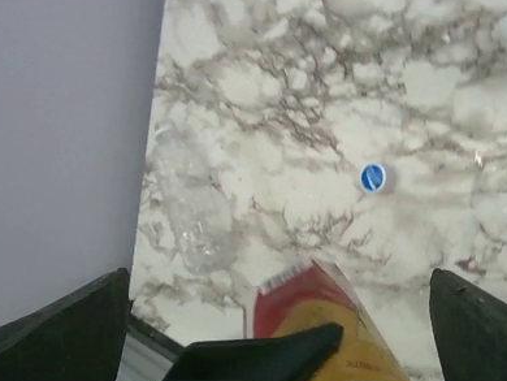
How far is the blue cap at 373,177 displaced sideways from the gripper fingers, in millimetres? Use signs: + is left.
-78
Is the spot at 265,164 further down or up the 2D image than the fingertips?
up
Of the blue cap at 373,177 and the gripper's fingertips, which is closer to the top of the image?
the blue cap at 373,177
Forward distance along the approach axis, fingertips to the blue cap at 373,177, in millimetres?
253
